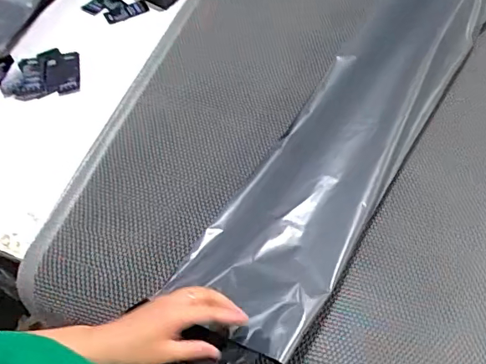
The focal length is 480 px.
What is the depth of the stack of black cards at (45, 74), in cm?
88.0
